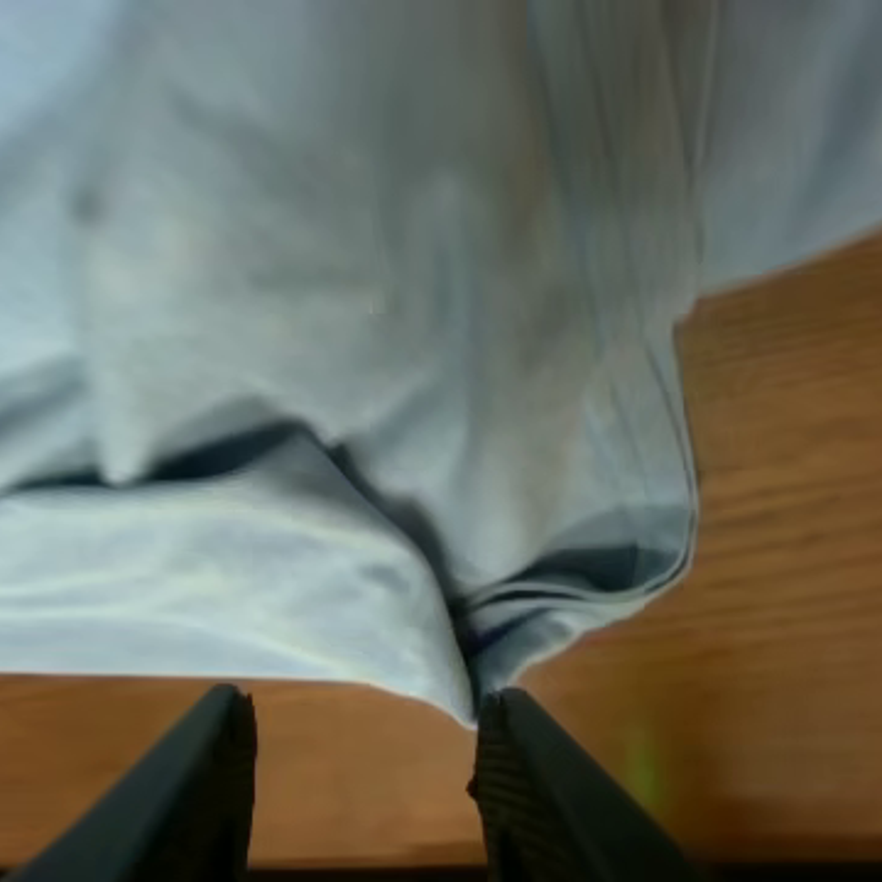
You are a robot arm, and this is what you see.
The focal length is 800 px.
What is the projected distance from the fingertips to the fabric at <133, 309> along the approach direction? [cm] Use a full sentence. The remaining forward travel before the fingers are even with the fabric at <133, 309> is 8.8 centimetres.
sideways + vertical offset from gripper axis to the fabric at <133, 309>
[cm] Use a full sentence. The alignment correction needed for the fabric at <133, 309> in the tool frame is 4.8 centimetres left and 2.7 centimetres up.
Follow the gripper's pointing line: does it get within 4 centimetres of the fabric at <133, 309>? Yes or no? No
